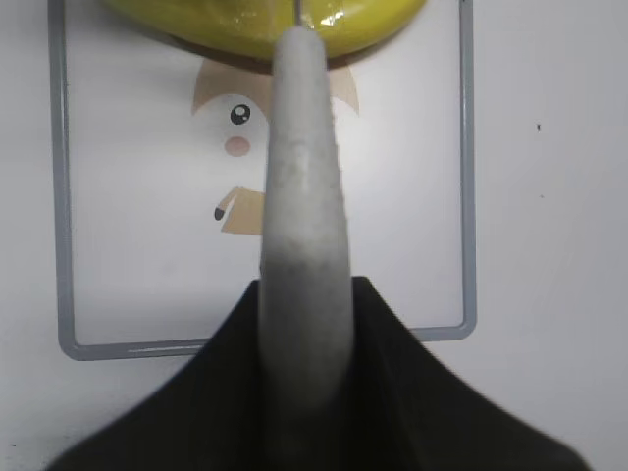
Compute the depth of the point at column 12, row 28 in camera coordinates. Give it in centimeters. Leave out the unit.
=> 25.2
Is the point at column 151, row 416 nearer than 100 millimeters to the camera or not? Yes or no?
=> yes
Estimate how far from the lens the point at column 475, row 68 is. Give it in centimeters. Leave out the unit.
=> 27.2
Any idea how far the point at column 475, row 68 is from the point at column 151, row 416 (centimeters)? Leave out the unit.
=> 25.9
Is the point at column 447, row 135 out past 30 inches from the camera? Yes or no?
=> no
